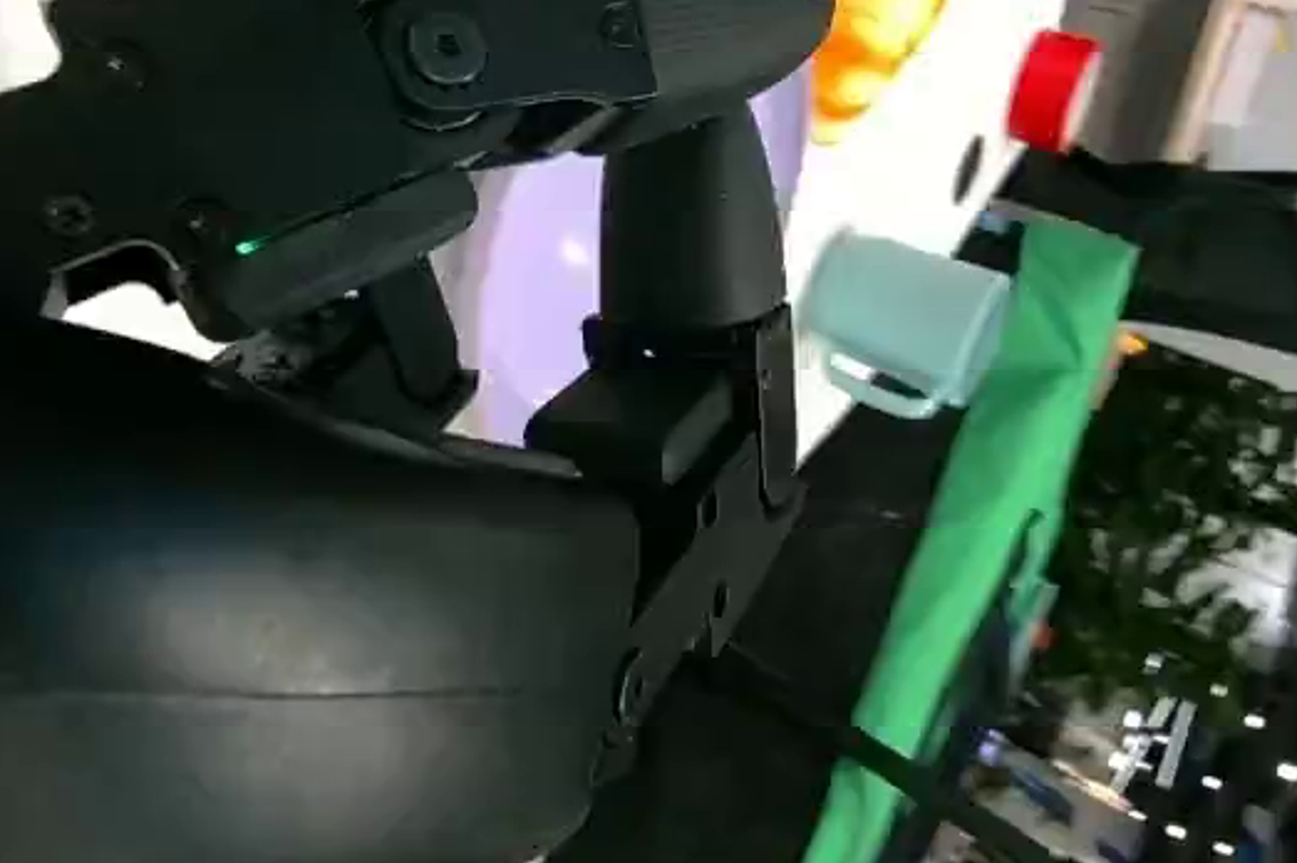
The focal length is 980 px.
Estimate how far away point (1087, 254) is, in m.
1.20
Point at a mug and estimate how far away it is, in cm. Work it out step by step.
Location: (908, 316)
Endpoints: (804, 302), (992, 357)
Apparent size = √((992 − 804)² + (357 − 302)²) = 196 px
Actual size ≈ 11.0 cm
Depth = focal length × actual size / apparent size = 980 × 11.0 / 196 = 55.0 cm
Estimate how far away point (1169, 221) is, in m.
1.44
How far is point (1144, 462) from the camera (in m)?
4.24
